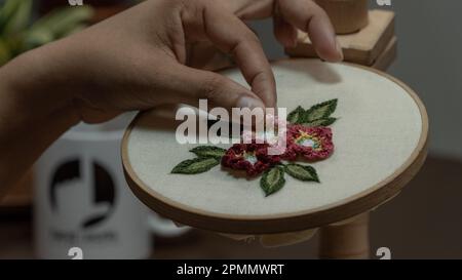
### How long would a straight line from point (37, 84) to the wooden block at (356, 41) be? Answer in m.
0.242 m

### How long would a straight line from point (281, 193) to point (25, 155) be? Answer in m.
0.264 m

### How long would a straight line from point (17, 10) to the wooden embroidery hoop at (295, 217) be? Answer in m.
0.598 m

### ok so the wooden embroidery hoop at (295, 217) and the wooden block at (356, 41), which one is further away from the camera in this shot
The wooden block

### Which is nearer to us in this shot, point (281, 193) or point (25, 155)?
Point (281, 193)

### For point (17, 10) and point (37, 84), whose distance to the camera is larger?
Point (17, 10)

